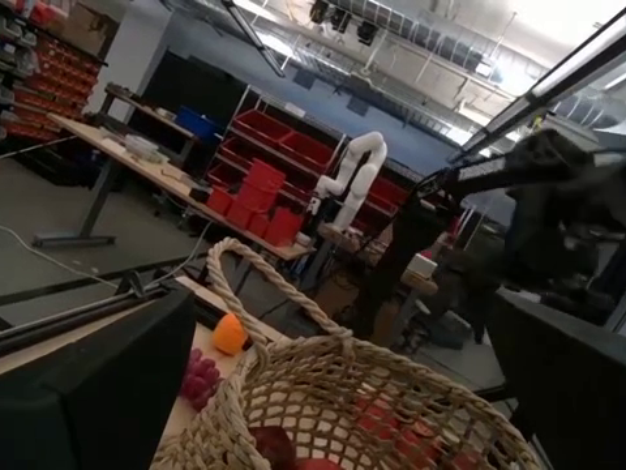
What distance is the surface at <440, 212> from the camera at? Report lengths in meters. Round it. About 0.73 meters.
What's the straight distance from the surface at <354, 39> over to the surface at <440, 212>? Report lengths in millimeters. About 4295 millimeters.
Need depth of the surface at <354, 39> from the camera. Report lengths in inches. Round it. About 177 inches.
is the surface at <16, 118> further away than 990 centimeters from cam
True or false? False.
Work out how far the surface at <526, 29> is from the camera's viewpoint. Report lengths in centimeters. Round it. About 326 centimeters.
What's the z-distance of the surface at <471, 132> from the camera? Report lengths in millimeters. About 4898 millimeters.
